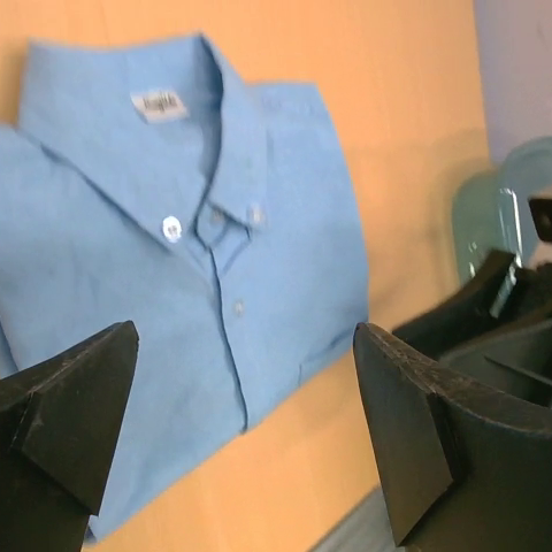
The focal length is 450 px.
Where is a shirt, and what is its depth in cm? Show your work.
Pixel: (178, 253)
Edges: (55, 46), (259, 422)
Apparent size = √((259 - 55)² + (422 - 46)²) = 428 px
Actual size ≈ 25.2 cm
Distance from the camera = focal length · actual size / apparent size = 450 · 25.2 / 428 = 26.5 cm
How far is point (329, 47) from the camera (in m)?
0.418
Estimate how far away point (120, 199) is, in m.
0.228
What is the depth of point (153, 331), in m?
0.256
